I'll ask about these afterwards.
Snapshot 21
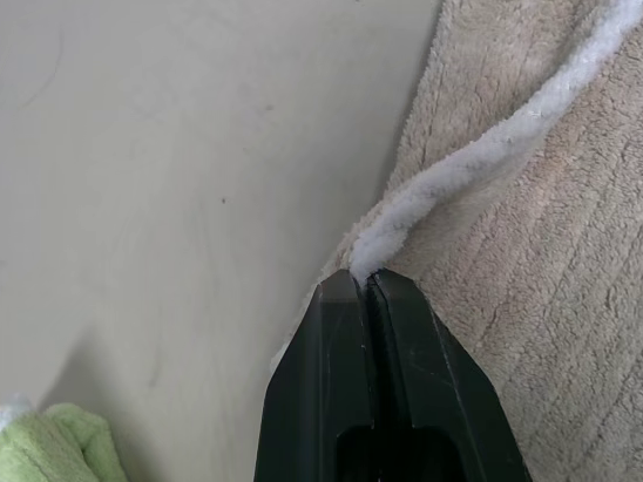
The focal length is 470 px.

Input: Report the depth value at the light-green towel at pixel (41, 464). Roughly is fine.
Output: The depth is 18cm.
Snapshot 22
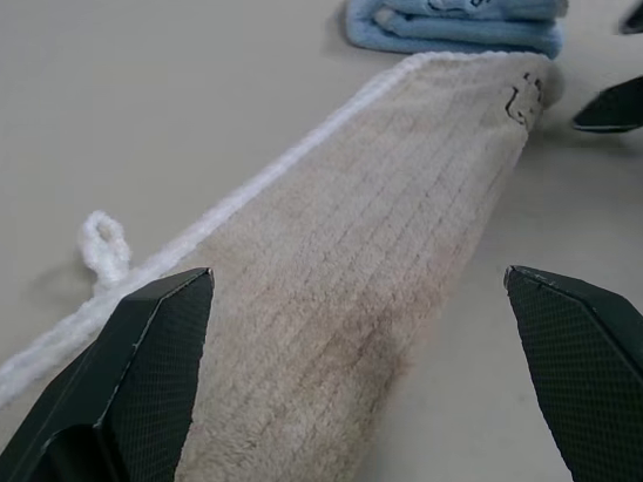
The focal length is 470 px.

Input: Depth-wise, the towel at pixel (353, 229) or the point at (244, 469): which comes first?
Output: The point at (244, 469) is closer.
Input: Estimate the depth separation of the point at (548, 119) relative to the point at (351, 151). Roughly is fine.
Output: The point at (548, 119) is 4cm farther back.
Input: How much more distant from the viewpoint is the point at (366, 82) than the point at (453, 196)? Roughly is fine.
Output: By about 10cm.
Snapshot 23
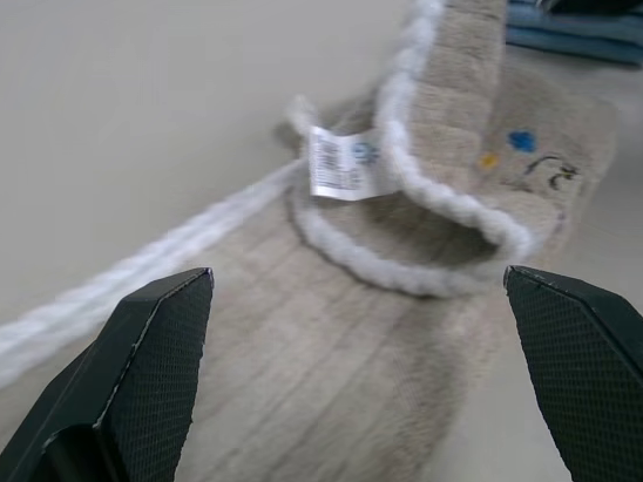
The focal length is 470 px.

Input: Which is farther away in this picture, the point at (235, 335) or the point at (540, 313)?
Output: The point at (235, 335), I'd say.
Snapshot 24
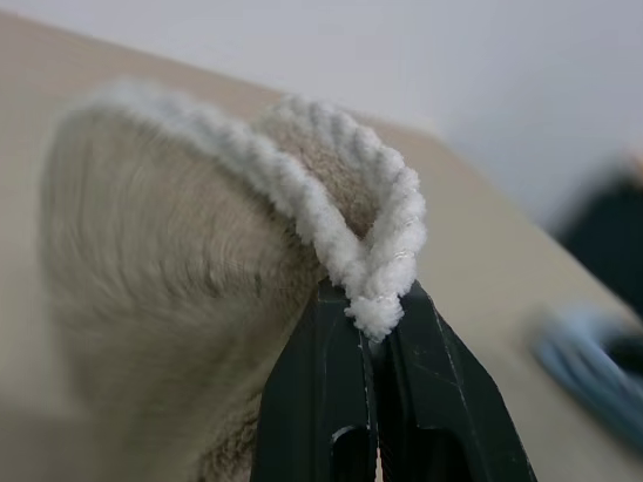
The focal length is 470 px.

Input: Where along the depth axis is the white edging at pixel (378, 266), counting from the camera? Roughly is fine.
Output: I'd say 8cm.
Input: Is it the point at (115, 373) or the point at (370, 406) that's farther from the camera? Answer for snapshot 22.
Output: I'd go with the point at (370, 406).
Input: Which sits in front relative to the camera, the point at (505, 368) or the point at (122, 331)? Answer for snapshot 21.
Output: The point at (505, 368) is nearer.
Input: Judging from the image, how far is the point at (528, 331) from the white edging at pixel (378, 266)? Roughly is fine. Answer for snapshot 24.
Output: About 43cm apart.
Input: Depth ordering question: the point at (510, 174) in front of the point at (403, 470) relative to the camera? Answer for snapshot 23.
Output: no
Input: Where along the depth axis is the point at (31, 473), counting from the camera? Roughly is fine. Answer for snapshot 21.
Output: 18cm.
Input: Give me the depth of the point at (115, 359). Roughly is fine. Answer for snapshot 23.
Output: The depth is 6cm.
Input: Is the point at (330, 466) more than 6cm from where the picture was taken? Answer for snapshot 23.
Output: yes
